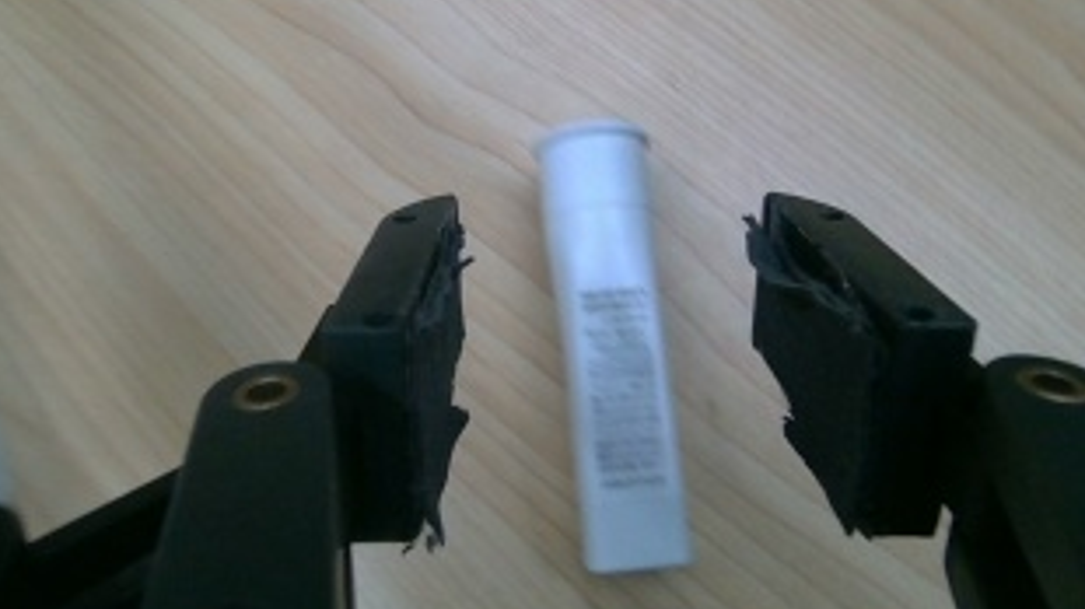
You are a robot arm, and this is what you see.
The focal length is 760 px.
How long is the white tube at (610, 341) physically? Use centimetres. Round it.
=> Maybe 9 centimetres.
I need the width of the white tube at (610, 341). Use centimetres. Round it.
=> It measures about 2 centimetres.
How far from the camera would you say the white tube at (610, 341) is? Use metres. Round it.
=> Roughly 0.15 metres.
